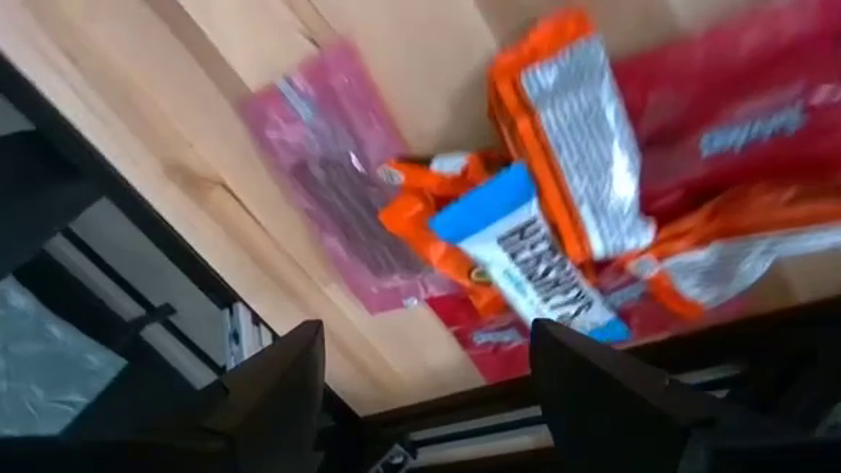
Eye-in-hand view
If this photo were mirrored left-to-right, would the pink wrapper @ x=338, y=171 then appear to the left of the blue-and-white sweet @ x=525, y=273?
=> no
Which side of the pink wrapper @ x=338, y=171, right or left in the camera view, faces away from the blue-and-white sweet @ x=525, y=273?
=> left
